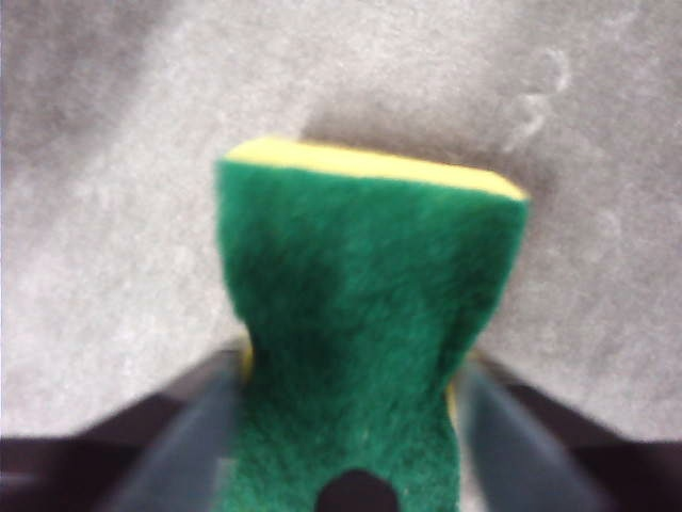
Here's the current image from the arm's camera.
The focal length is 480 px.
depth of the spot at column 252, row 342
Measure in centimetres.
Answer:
12.0 cm or so.
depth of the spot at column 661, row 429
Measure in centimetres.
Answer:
13.8 cm or so.
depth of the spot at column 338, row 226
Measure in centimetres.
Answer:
11.2 cm or so.
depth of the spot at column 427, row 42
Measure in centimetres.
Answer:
13.4 cm or so.
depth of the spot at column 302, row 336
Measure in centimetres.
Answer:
11.5 cm or so.
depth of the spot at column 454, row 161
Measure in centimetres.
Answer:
13.7 cm or so.
